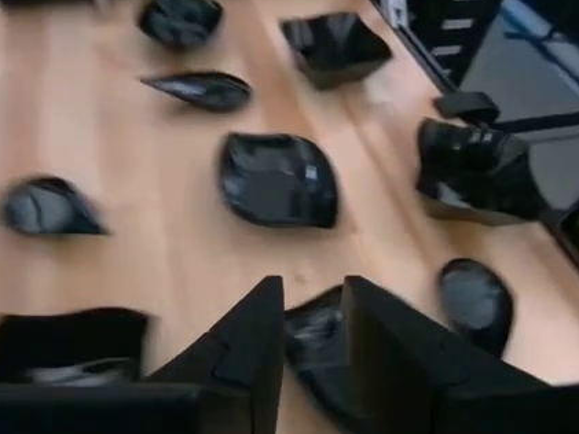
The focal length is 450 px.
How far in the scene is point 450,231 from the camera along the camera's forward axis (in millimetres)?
335

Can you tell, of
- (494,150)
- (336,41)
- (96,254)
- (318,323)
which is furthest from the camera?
(336,41)

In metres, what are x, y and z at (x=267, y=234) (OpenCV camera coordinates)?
(-0.016, 0.012, 0.316)

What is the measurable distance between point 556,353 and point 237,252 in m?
0.215

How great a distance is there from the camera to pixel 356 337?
0.093m

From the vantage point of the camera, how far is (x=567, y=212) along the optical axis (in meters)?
0.323

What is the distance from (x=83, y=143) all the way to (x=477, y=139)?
0.317 meters

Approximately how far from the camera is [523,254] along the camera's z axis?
32.9cm

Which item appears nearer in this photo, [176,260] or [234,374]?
[234,374]

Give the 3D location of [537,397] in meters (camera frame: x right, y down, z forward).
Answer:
(0.022, 0.016, 0.041)

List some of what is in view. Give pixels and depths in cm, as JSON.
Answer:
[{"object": "black plate", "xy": [314, 348], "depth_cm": 24.8}]

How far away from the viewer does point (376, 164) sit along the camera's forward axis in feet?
1.216

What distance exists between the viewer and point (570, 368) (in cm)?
27.9

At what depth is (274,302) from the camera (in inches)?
3.51

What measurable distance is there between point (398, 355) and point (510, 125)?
1.982 metres

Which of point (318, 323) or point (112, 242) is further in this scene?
point (112, 242)

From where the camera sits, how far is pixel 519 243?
0.335 meters

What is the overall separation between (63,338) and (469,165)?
0.315 metres
